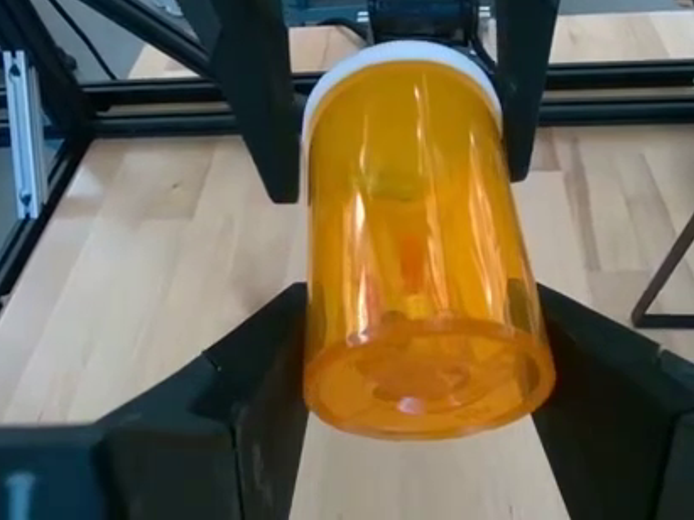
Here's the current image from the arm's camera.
Q1. Would the bottle at (428,350) go between two walls 2.3 cm apart?
A1. No

Q2. How long is the bottle at (428,350) from one end to the other?
A2. 7.9 cm

Q3. I want to know how far the bottle at (428,350) is from the camera.
A3. 8.1 cm

